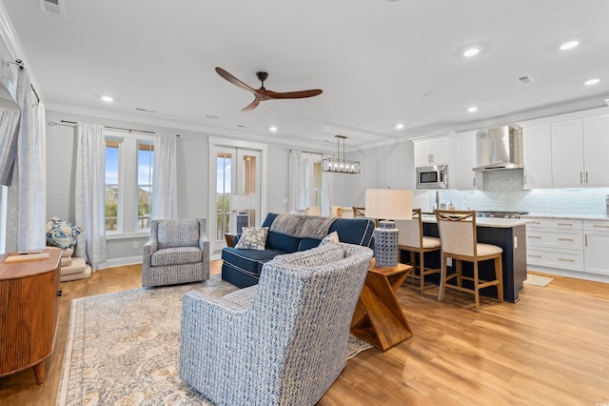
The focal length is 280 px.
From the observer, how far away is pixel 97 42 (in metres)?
2.69

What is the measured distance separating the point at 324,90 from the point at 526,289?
3.78m

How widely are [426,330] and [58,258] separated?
10.4 ft

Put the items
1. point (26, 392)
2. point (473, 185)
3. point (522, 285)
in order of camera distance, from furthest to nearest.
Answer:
point (473, 185) > point (522, 285) > point (26, 392)

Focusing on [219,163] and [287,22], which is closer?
[287,22]

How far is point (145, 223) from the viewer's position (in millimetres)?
5309

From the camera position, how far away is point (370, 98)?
4.23m

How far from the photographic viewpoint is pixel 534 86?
3.74 metres

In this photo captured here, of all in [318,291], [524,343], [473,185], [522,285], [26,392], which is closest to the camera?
[318,291]

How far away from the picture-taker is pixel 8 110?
2564mm

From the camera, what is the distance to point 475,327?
8.72 feet

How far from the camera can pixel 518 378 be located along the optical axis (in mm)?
1896

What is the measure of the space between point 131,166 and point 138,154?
243 millimetres

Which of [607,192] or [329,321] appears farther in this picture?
[607,192]

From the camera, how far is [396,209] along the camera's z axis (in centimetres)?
246

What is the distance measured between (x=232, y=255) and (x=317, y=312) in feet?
8.77

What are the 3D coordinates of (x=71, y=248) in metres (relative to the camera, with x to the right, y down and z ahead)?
(-3.54, 0.69, 4.32)

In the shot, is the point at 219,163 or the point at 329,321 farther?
the point at 219,163

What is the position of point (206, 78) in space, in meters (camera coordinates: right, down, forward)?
(-1.22, -1.53, 3.51)

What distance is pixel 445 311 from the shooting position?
10.0 ft

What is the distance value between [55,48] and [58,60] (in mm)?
323

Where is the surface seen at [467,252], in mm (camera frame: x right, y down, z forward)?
(1800, 540, 3135)

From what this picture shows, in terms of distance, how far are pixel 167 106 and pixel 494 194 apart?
19.9 feet
